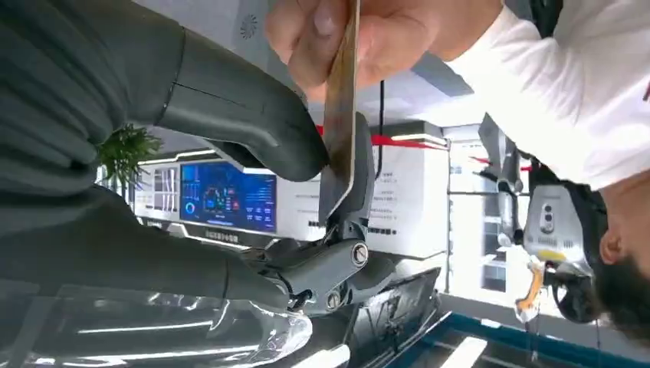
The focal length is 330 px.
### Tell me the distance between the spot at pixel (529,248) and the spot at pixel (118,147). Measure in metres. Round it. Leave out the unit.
2.8

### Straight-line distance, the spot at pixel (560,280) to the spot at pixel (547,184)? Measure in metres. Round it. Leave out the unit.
0.5

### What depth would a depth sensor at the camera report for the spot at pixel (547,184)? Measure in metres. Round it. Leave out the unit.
1.5

